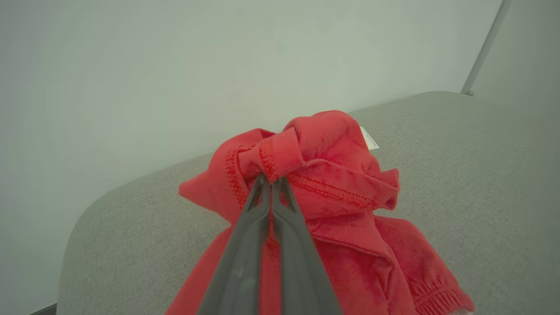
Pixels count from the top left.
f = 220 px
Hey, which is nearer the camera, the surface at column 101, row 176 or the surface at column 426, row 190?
the surface at column 426, row 190

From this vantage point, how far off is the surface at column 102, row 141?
roughly 0.321 meters

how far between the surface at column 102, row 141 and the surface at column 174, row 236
roughly 0.231 meters

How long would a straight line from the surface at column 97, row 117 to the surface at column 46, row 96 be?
roughly 0.060 meters

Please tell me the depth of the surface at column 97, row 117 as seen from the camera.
roughly 0.302 meters

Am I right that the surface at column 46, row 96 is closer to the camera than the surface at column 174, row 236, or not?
no

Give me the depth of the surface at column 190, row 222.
roughly 0.226 meters

